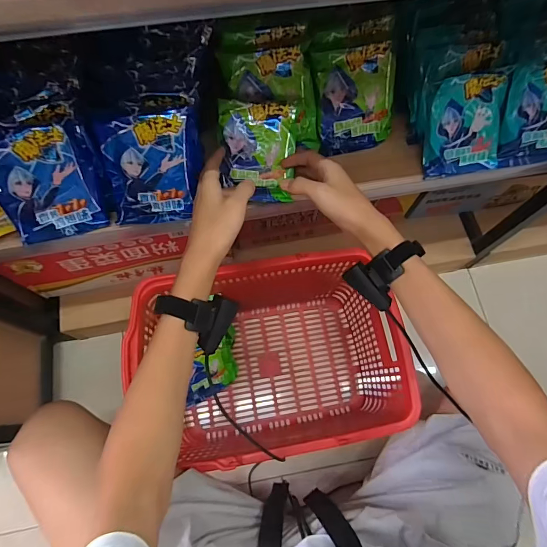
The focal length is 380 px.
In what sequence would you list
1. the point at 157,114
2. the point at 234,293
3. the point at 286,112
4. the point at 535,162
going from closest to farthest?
the point at 157,114 < the point at 286,112 < the point at 535,162 < the point at 234,293

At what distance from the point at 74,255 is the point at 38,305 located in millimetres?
205

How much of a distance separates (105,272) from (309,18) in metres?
0.599

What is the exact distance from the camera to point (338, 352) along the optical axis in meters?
0.904

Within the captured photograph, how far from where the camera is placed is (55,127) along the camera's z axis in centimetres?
45.0

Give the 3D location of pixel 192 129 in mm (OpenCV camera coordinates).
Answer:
(-106, -189, 496)

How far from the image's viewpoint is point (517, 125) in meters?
0.562

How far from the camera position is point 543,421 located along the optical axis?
34.7cm

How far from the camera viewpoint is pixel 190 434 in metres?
0.787

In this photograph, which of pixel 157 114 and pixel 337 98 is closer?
pixel 157 114

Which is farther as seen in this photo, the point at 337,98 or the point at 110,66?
the point at 337,98

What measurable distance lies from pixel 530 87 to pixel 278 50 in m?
0.372

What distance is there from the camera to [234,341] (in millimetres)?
902

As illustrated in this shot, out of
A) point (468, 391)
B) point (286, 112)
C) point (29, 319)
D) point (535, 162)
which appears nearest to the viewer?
point (468, 391)

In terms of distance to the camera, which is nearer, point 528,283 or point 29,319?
point 29,319

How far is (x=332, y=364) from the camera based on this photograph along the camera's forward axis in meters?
0.887

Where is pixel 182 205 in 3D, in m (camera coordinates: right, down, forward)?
(-0.129, -0.096, 0.535)

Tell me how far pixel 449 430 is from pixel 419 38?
591 mm

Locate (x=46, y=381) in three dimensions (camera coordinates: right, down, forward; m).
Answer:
(-0.489, 0.234, 0.811)

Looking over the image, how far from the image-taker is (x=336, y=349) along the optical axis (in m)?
0.906

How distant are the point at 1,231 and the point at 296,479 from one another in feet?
2.216

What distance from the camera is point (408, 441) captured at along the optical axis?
2.075ft

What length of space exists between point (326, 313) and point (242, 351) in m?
0.222
